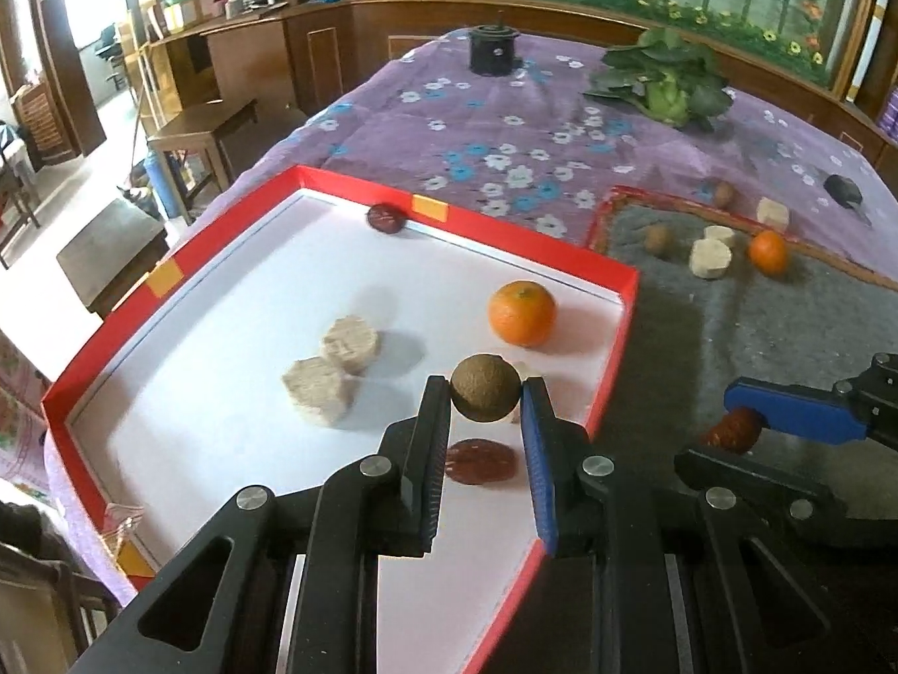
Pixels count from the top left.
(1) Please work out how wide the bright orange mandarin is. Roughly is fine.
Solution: 3 cm
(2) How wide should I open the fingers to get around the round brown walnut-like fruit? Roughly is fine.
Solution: 2 cm
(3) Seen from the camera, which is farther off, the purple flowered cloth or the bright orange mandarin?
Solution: The purple flowered cloth
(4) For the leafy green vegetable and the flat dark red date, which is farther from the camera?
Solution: The leafy green vegetable
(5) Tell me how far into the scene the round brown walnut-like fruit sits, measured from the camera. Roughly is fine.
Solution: 12 cm
